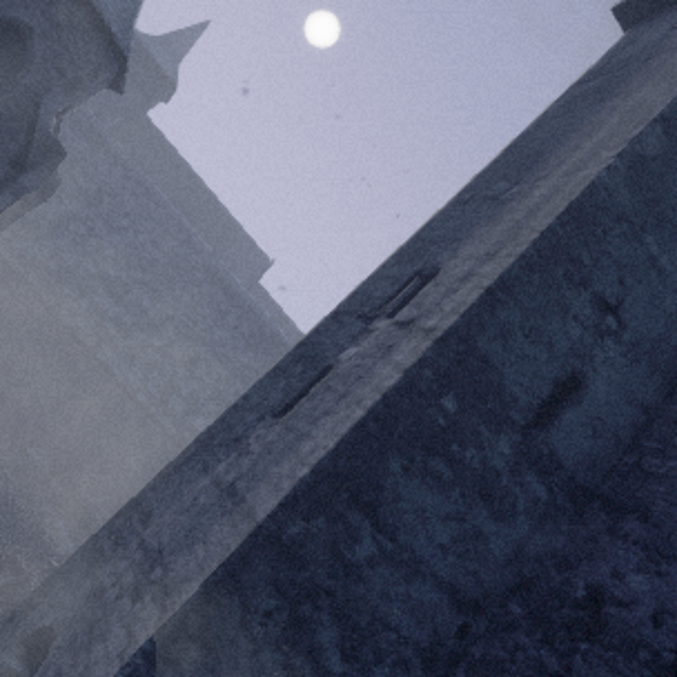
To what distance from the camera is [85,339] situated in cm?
2474

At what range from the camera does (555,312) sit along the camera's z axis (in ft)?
23.6

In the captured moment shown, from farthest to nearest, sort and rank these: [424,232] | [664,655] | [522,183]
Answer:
[424,232] > [522,183] > [664,655]

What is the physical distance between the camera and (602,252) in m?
7.35

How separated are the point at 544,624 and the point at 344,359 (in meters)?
3.24

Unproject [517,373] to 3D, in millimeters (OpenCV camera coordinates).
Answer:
(1780, 305, 7084)

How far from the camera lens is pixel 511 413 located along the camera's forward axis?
7091 millimetres

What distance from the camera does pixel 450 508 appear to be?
273 inches

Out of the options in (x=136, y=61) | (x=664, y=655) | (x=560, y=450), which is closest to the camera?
(x=664, y=655)

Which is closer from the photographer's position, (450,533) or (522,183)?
(450,533)

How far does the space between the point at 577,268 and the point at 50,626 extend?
21.4 ft

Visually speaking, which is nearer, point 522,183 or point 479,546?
point 479,546

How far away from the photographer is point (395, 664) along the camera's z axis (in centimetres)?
685

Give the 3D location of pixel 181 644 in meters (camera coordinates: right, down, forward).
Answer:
(-1.26, 2.43, 6.13)

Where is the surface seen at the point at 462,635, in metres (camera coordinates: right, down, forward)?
(1.18, 2.76, 7.08)

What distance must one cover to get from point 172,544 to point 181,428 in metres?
19.7

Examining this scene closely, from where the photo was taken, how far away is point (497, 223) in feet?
26.7

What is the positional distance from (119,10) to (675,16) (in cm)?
936

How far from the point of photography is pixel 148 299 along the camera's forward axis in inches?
1097

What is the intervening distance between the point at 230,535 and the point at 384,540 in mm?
1380

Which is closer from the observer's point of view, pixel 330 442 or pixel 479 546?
pixel 330 442

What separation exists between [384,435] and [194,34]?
42.5 metres

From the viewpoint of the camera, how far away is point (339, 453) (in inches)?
255
